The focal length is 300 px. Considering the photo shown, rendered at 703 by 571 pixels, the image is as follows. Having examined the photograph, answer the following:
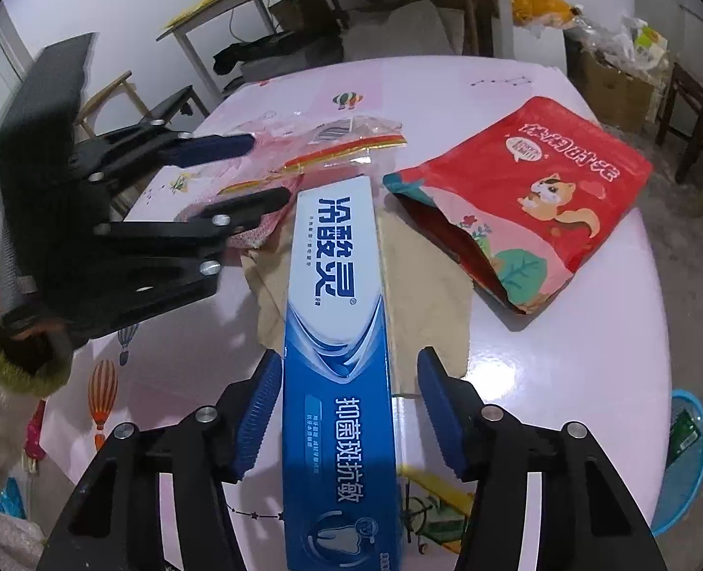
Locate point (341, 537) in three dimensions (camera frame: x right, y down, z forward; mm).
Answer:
(-4, 90, 79)

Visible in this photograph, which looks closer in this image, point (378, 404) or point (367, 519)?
point (367, 519)

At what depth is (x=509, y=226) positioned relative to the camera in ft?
0.553

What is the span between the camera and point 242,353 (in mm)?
187

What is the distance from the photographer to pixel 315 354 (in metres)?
0.122

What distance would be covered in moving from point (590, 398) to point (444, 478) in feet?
0.300

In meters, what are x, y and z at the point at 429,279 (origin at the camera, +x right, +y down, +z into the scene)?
(0.046, -0.004, 0.174)

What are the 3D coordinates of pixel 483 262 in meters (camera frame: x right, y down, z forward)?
(0.077, -0.013, 0.164)

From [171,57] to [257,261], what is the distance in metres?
1.762

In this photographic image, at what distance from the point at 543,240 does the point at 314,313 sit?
0.473 ft

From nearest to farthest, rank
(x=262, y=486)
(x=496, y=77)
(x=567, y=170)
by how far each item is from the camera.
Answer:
1. (x=262, y=486)
2. (x=567, y=170)
3. (x=496, y=77)

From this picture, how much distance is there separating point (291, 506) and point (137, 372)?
20.0 centimetres

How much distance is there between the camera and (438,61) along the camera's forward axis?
0.331 meters

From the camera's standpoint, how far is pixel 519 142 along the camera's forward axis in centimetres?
20.3

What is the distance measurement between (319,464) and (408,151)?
0.241 metres

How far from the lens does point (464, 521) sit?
0.105 meters

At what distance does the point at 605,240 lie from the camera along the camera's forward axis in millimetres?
149

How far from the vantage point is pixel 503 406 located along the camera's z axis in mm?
132

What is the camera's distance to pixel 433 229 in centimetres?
18.9

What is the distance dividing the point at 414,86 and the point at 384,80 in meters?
0.049

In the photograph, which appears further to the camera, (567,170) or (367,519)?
(567,170)

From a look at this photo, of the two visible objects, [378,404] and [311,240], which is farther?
[311,240]

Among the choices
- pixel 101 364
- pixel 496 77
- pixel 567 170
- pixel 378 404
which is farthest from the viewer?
pixel 496 77
